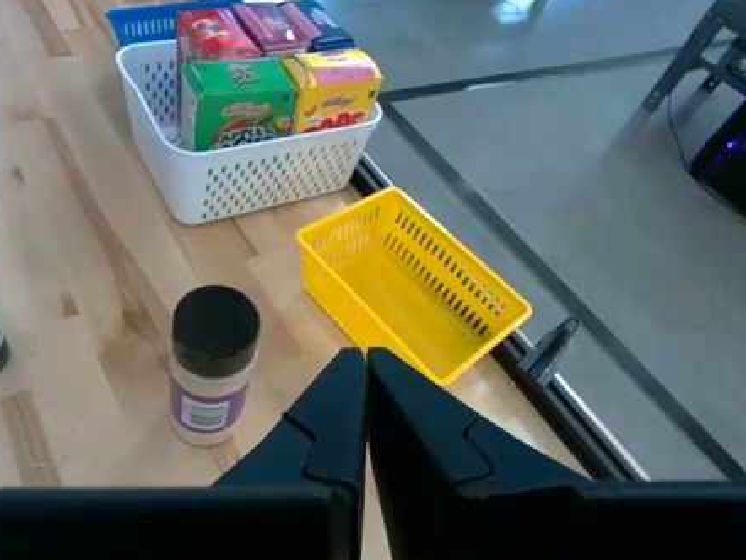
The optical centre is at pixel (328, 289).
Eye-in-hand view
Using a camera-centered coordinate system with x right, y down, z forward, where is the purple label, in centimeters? (-6.8, 7.4, 31.8)
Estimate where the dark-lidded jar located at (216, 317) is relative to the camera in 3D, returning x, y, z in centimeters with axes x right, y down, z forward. (-5.4, 1.6, 28.1)
